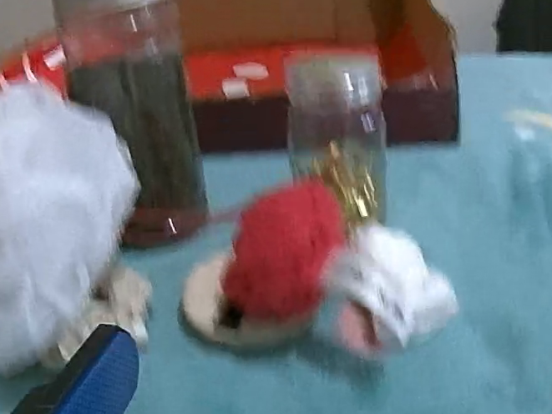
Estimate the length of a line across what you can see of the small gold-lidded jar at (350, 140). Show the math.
True size ≈ 4.2 cm
Edge pixels: (289, 143), (386, 139)
Size in the image = √((386 - 289)² + (143 - 139)²) = 97 px
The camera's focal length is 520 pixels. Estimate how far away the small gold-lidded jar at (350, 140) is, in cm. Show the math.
Depth = focal length · true size / size in the image = 520 · 4.2 / 97 = 22.5 cm
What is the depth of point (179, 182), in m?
0.225
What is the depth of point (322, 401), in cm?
15.1
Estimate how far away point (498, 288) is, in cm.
19.5
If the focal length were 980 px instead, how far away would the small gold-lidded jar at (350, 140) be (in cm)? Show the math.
Depth = focal length · true size / size in the image = 980 · 4.2 / 97 = 42.4 cm
